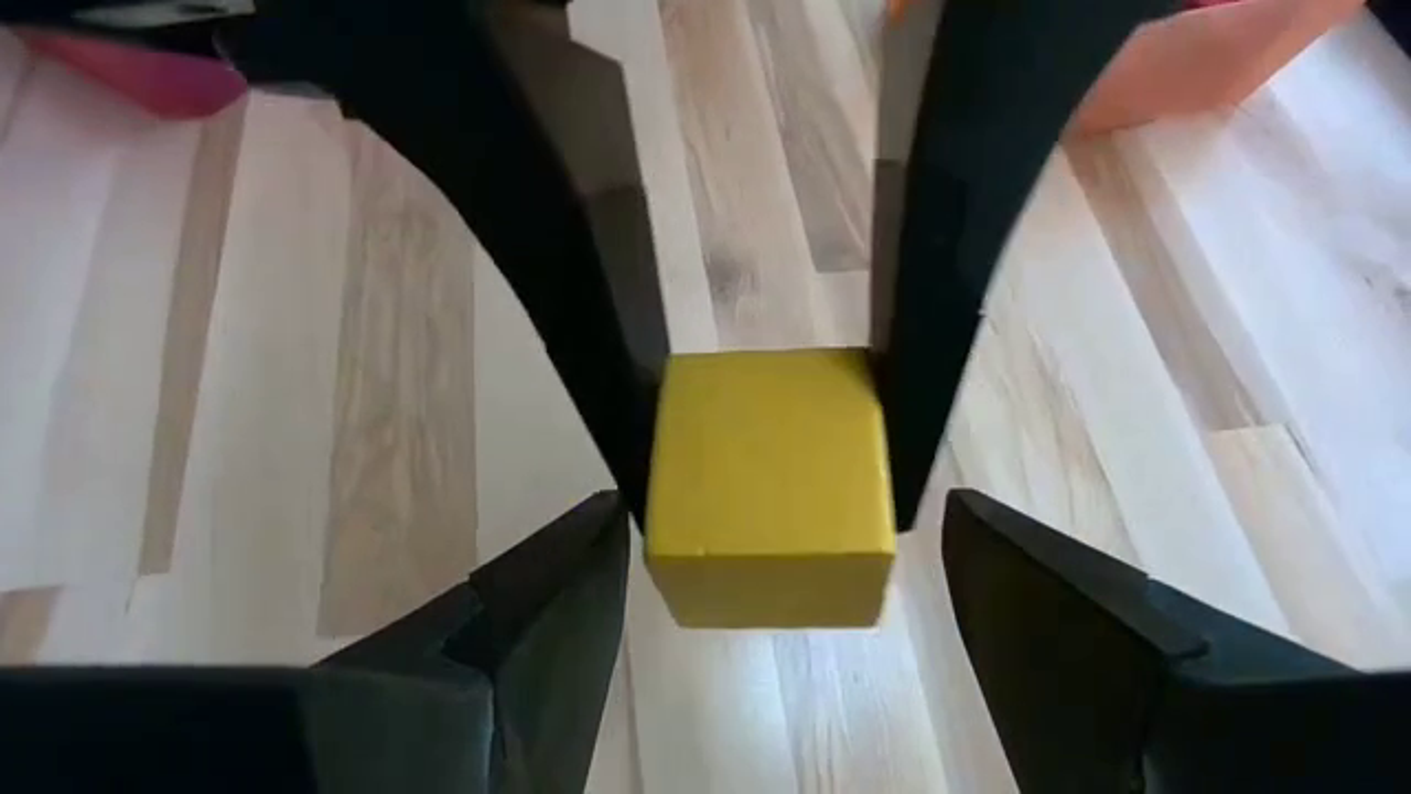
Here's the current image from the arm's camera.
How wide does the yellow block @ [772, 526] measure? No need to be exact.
About 3 centimeters.

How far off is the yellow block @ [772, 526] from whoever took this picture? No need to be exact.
About 8 centimeters from the camera.

